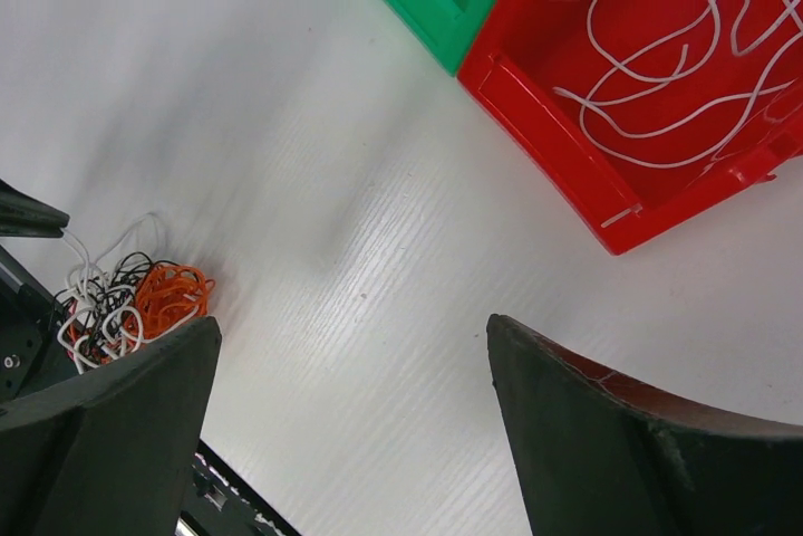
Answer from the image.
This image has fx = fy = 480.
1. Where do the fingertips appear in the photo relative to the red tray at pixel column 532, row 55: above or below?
below
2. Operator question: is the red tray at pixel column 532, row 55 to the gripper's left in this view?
no
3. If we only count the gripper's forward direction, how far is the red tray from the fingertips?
161 millimeters
